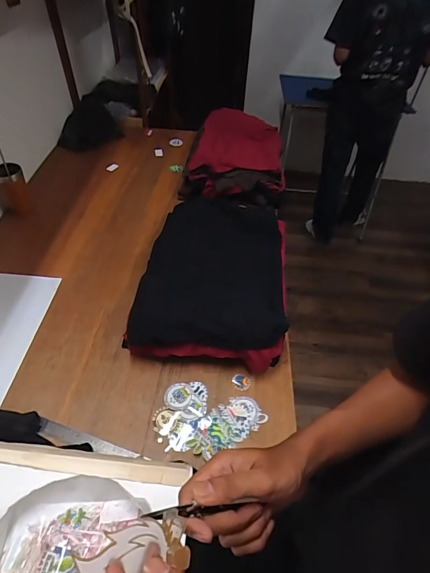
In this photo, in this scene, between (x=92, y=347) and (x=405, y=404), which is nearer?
(x=405, y=404)

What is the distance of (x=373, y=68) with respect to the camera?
1660 mm

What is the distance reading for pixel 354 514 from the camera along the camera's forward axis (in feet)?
1.26

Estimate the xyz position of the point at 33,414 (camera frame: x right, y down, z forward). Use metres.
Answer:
(-0.358, 0.254, 0.690)

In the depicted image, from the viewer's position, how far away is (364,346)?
6.019 feet

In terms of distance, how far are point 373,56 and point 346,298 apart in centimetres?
121.0

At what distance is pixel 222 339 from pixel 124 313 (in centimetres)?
28.6

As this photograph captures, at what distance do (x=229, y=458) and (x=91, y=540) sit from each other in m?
0.26

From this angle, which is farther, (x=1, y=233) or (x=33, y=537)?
(x=1, y=233)

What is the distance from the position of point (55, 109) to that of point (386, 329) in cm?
194.9

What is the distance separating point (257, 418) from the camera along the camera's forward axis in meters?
0.73

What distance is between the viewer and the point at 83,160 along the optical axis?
1.32 meters

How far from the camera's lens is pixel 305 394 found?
1615 mm

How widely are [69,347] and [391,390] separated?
67.3cm

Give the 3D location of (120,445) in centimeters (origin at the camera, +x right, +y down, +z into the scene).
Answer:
(-18.5, 31.2, 68.4)

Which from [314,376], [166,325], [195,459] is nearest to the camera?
[195,459]

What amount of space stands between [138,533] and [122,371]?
548 millimetres

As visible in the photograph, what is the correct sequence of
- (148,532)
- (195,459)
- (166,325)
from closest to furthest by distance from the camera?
(148,532), (195,459), (166,325)

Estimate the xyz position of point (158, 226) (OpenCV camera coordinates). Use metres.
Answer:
(-0.180, -0.190, 1.110)

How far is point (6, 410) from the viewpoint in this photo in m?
0.71

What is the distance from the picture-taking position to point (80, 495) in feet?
1.56

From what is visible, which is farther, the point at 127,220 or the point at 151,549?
the point at 127,220

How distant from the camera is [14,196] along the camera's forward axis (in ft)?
3.43
